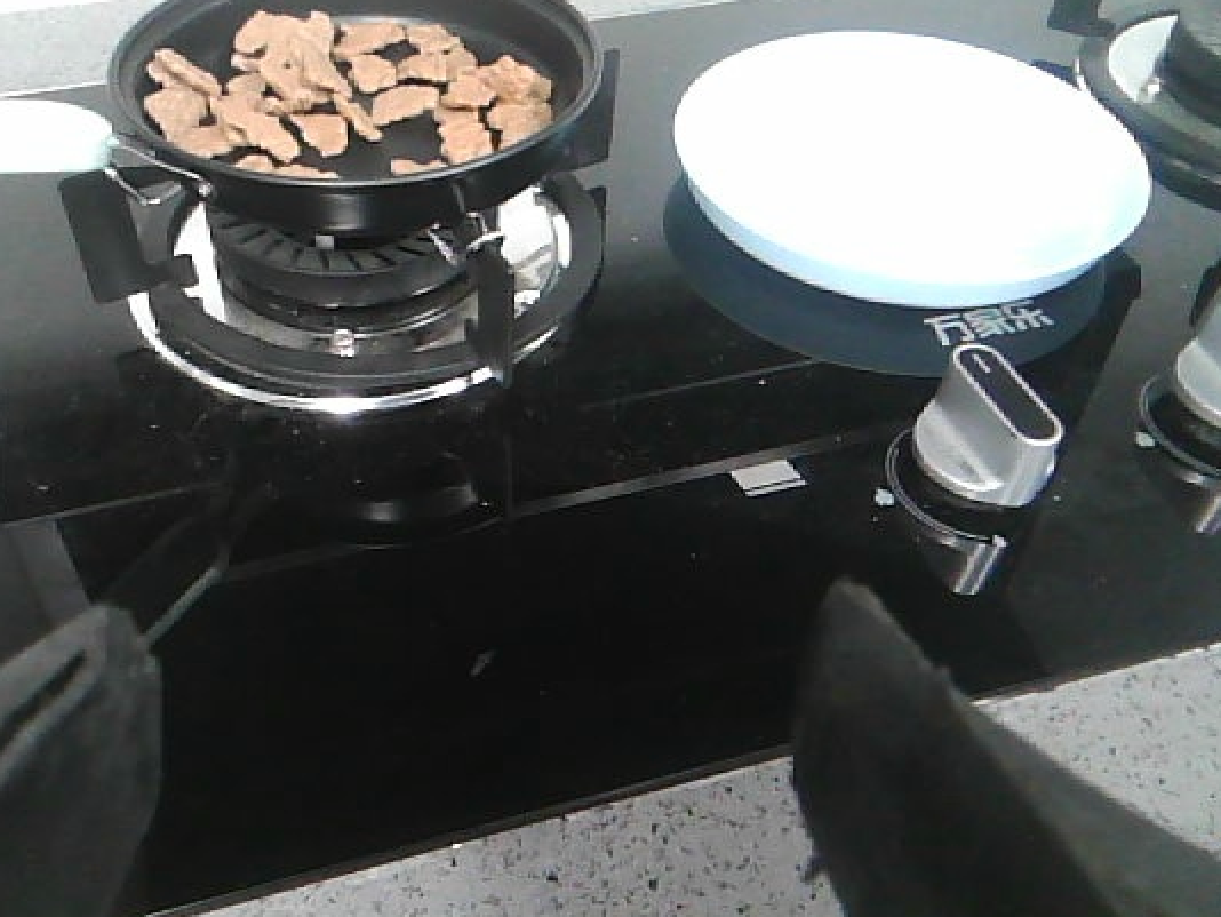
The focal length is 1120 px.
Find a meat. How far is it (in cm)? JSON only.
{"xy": [408, 99], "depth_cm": 39.6}
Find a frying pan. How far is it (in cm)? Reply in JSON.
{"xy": [499, 12], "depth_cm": 42.7}
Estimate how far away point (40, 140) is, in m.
0.307
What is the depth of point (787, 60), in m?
0.514
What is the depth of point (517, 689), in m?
0.309
